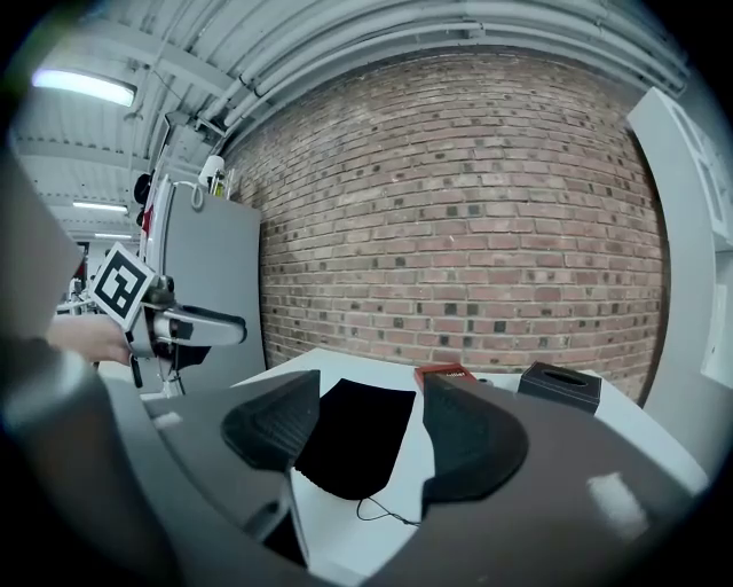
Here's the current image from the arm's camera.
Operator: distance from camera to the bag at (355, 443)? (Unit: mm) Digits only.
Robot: 283
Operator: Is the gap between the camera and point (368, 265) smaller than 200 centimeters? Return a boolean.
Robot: True
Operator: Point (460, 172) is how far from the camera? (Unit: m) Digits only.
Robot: 0.526
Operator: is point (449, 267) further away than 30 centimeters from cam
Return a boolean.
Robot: True
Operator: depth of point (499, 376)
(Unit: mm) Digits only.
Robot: 483
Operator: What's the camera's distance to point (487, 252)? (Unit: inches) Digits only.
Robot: 20.4
